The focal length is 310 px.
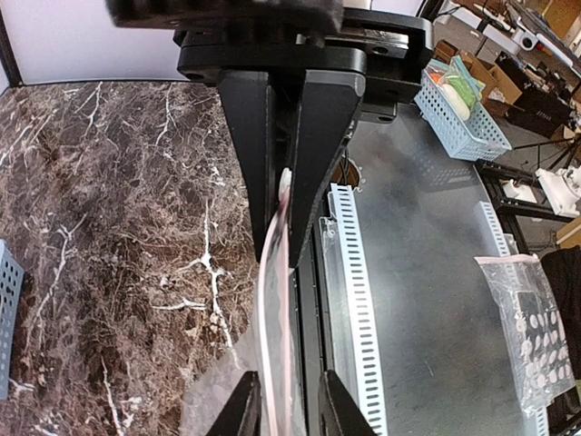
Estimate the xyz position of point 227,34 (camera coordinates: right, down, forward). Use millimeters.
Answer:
(-20, -68, 99)

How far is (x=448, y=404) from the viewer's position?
365 mm

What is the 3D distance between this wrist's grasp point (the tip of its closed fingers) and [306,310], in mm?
327

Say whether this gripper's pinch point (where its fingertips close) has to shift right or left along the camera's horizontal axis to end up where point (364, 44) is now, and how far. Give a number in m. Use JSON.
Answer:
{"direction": "right", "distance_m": 0.027}

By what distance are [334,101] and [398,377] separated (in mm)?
410

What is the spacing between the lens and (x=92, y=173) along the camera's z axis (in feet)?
1.499

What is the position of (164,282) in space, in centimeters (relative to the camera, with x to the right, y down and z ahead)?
(-15.8, 8.4, 39.3)

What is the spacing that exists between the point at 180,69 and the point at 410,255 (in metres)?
0.476

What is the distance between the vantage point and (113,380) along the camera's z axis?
1.019ft

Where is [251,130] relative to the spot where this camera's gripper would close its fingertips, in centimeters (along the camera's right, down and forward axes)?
(-1.4, -8.6, 1.7)

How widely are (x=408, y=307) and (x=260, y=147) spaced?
16.45 inches

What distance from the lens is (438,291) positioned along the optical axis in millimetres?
466

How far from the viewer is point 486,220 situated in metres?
0.584

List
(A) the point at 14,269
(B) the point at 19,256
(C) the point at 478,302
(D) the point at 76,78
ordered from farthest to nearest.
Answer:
(D) the point at 76,78 > (C) the point at 478,302 > (B) the point at 19,256 > (A) the point at 14,269

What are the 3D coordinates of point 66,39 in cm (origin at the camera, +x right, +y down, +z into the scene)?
(-51.5, -42.9, 53.1)

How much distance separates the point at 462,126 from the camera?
0.591 metres

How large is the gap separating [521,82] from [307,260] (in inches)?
136.80

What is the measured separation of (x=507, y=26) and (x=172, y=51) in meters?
0.761

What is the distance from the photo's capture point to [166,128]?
53.8cm

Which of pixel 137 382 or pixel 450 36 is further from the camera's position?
pixel 450 36

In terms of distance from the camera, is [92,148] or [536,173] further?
[536,173]

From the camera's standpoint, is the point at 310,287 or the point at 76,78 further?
the point at 76,78

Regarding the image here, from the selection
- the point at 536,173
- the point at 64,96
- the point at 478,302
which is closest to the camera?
the point at 478,302

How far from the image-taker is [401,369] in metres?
0.387

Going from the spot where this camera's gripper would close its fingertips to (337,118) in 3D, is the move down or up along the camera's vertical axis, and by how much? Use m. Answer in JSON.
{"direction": "up", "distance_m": 0.088}

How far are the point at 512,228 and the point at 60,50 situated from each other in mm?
1170

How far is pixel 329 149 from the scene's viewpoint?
10.7 cm
